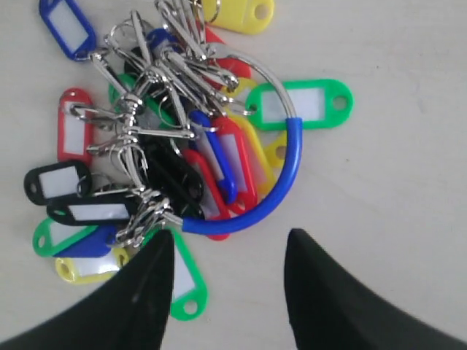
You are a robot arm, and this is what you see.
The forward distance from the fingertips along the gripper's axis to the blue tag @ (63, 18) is 115 millimetres.
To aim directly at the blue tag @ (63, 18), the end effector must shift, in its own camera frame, up.
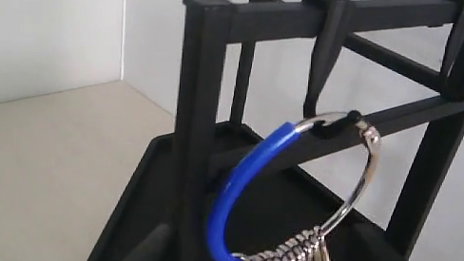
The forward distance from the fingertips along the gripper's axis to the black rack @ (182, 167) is 46 millimetres.
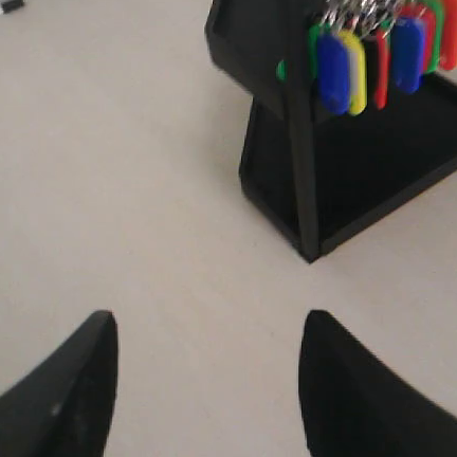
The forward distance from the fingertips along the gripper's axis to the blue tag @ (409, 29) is 180 millimetres.
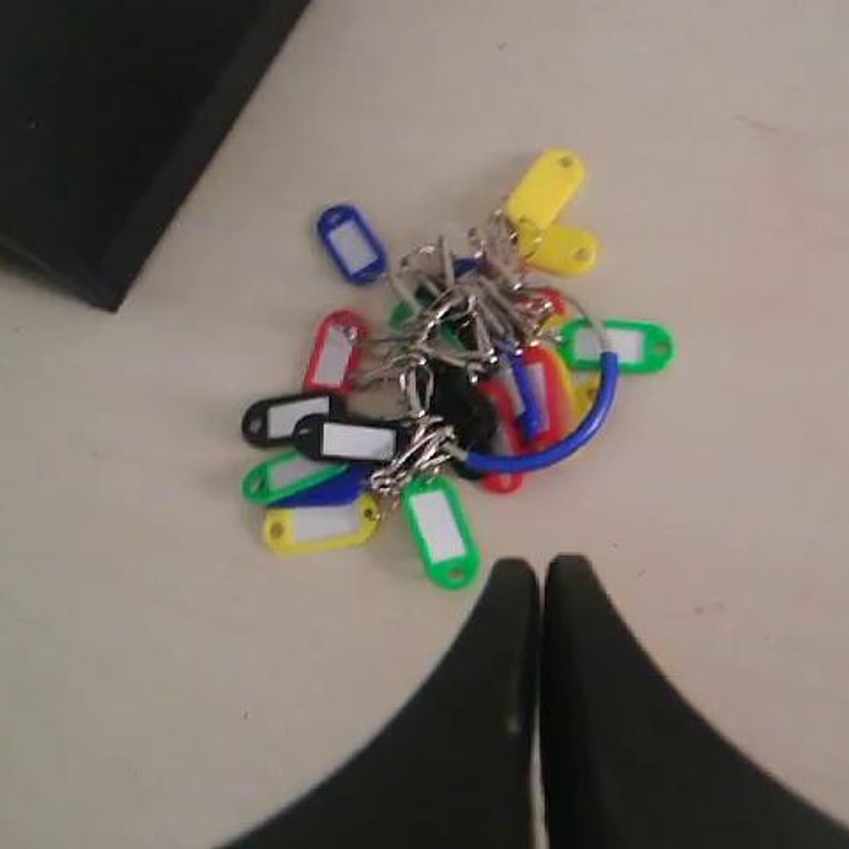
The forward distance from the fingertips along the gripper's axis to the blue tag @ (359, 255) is 296 millimetres.
